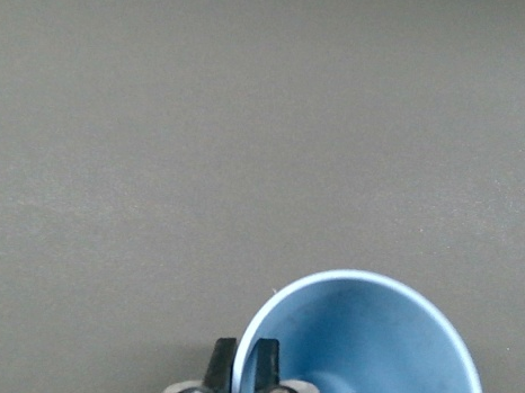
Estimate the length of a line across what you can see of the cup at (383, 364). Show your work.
True span ~ 8.6 cm
Opposite edges: (233, 364), (473, 364)
Span in pixels = 473 - 233 = 240 px
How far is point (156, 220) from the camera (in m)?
0.263
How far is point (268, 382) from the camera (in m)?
0.130
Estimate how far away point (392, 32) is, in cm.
30.1
